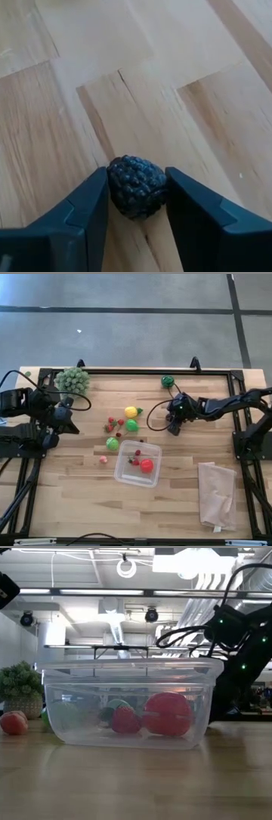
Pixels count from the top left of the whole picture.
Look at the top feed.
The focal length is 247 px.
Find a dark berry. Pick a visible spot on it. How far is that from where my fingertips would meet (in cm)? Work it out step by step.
Where the fingertips would meet: pixel (139, 179), depth ≈ 10.9 cm
Dark berry: pixel (136, 186), depth ≈ 9.8 cm
Forward = object depth - fingertip depth = 9.8 - 10.9 = -1.1 cm
Right of the fingertips ≈ -0.2 cm
Down from the fingertips ≈ 0.1 cm
Total distance = sqrt(forward^2 + right^2 + down^2) = sqrt((-1.1)^2 + (-0.2)^2 + 0.1^2) = 1.1 cm
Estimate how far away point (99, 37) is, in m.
0.13
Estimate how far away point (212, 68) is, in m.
0.13
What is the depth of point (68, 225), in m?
0.06
